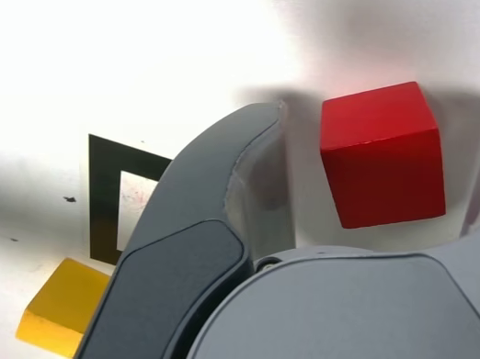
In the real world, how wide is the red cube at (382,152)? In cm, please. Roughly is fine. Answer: about 4 centimetres
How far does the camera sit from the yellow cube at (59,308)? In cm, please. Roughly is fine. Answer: about 22 centimetres
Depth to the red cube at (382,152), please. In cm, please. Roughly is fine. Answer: about 12 centimetres
